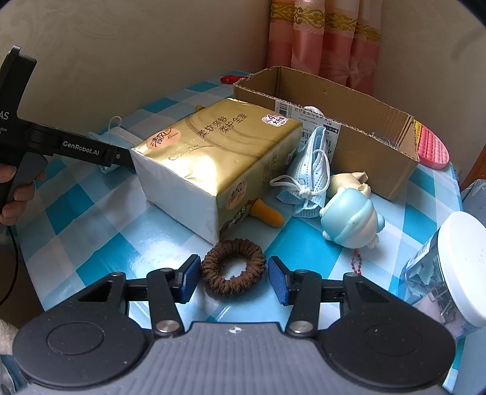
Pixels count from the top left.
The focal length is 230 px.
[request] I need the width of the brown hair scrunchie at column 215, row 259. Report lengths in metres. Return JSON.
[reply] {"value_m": 0.043}
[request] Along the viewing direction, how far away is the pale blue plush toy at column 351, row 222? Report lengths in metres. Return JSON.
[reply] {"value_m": 0.148}
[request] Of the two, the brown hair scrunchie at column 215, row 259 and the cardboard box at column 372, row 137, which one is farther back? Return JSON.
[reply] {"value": "cardboard box"}
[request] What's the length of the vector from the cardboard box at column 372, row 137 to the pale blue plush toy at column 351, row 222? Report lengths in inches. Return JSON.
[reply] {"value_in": 3.8}
